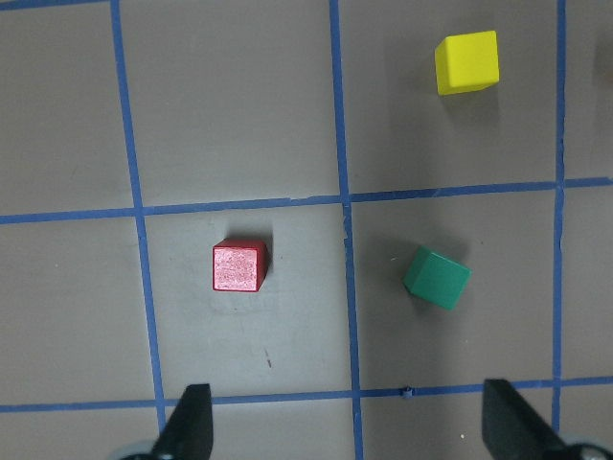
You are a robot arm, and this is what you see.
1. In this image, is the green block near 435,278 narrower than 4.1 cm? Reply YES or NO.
NO.
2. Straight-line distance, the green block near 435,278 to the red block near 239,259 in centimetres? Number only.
21.2
